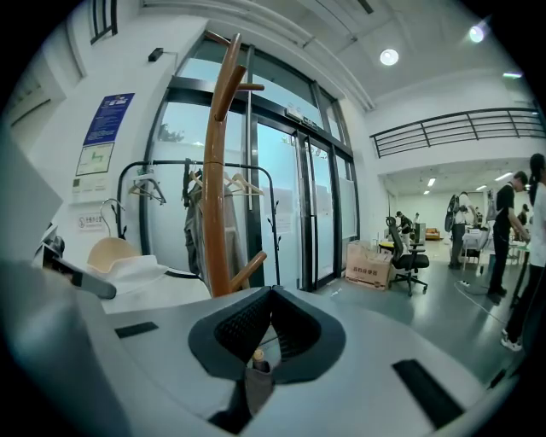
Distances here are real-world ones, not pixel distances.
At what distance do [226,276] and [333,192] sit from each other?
233.9 cm

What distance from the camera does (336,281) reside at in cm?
205.2

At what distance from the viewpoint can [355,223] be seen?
2.632 m

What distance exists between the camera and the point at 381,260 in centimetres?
159.3

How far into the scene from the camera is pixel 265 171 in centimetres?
96.1

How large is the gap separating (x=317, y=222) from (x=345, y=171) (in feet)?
5.184

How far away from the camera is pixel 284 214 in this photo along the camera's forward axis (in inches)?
60.54

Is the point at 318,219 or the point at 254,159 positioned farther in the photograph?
the point at 318,219

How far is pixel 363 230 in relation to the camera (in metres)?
2.596

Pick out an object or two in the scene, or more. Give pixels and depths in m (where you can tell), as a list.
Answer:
- cardboard box (368, 264): 1.710 m
- office chair (409, 257)

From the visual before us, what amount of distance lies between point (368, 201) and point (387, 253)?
122.0 centimetres

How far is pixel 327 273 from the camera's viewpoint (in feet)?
6.663

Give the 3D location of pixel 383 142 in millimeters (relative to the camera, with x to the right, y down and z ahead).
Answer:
(3395, -2438, 2862)

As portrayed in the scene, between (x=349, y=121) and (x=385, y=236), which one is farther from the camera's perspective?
(x=385, y=236)

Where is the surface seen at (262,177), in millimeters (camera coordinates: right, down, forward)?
(-112, -484, 1361)

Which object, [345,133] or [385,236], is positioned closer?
[345,133]

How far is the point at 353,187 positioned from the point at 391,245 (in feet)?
5.000

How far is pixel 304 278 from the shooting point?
1700mm
